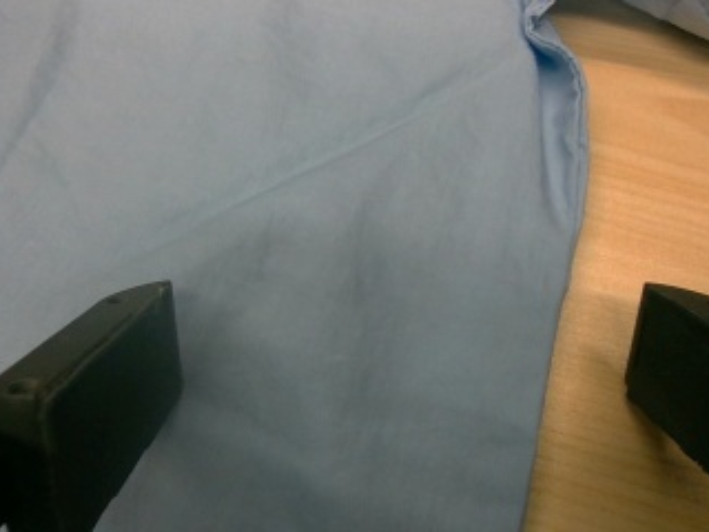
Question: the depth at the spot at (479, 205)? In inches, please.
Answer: 4.5 in

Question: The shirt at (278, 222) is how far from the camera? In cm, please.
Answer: 11.5 cm

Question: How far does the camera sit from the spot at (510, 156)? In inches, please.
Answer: 4.7 in

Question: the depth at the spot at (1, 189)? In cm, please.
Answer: 12.2 cm

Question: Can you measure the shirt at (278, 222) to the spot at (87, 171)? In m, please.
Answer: 0.053 m

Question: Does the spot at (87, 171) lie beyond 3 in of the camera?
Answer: yes

